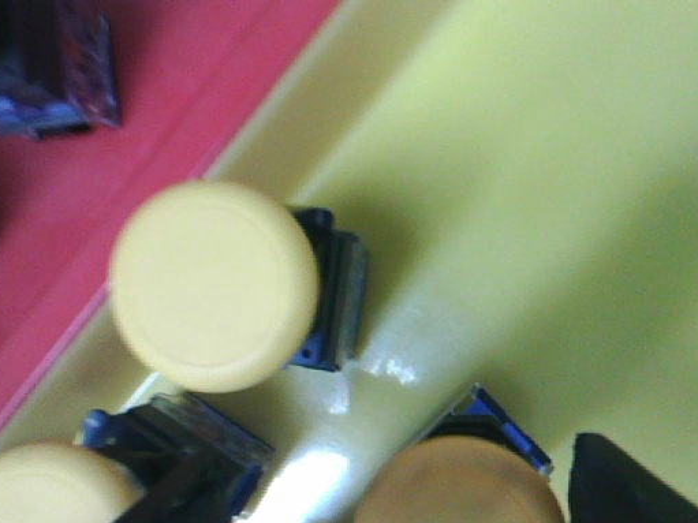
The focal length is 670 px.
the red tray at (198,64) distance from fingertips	14.6 cm
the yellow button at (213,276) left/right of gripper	left
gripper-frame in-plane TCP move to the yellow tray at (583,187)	5.1 cm right, 3.9 cm up
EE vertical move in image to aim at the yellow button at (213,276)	up
